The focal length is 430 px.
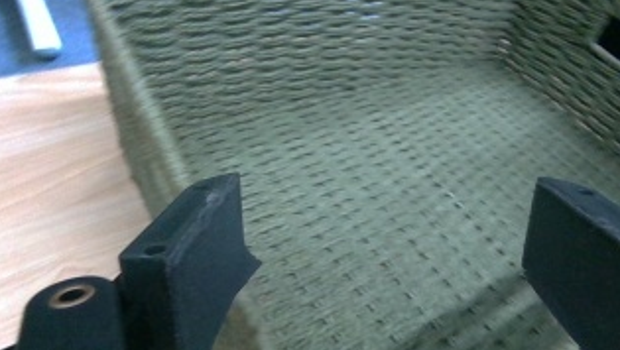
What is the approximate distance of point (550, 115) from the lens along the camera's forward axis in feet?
1.299

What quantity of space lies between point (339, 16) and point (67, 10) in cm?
157.4

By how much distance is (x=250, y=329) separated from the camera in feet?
0.297

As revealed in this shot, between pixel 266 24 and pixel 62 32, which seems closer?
pixel 266 24

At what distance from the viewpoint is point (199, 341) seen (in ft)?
0.259

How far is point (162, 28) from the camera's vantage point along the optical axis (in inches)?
10.23

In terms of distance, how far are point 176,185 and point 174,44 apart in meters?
0.169

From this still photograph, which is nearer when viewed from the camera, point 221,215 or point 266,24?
point 221,215

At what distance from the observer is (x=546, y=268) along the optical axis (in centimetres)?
9.1

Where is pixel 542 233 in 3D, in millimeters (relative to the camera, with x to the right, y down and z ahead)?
(52, 13, 92)

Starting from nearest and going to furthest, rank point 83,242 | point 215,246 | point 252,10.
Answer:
point 215,246 → point 83,242 → point 252,10

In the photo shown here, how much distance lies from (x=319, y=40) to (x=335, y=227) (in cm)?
14.1

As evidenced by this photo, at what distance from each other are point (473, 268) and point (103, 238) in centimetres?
22.5

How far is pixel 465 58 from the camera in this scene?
428mm

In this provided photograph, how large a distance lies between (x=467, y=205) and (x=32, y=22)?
61.64 inches

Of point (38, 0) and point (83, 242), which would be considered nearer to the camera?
point (83, 242)

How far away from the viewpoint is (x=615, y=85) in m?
0.351

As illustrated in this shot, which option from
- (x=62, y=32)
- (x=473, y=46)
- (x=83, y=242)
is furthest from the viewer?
(x=62, y=32)

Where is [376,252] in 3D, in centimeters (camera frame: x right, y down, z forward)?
(4.3, 5.0, 26.8)

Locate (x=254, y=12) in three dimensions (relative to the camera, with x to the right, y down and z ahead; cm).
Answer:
(-3.4, -10.4, 28.1)

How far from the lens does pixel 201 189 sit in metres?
0.094

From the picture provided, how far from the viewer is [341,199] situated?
293 millimetres

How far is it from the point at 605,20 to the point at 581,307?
366 millimetres
